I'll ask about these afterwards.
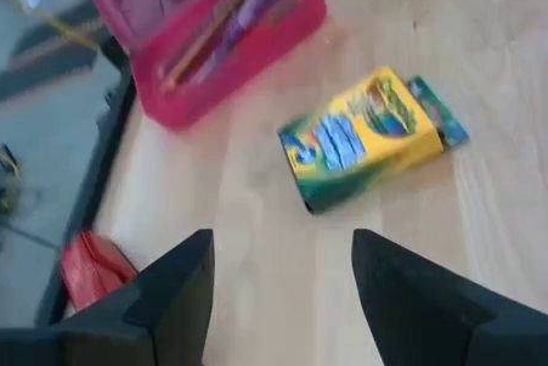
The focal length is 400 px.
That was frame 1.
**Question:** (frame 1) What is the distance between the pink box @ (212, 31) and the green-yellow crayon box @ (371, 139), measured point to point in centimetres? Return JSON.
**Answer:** {"value_cm": 26.7}

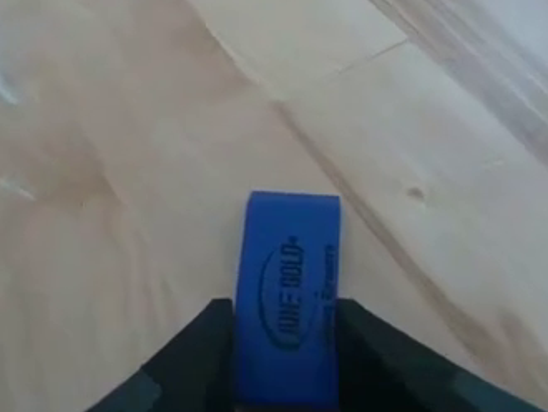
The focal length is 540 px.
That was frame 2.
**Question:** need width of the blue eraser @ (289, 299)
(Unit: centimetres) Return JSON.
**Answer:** {"value_cm": 1.9}

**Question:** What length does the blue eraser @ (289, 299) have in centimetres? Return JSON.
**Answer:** {"value_cm": 4.3}

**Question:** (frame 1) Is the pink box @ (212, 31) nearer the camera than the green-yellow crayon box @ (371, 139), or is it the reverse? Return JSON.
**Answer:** {"value": "green-yellow crayon box"}

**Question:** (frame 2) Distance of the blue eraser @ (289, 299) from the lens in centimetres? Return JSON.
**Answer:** {"value_cm": 10.3}

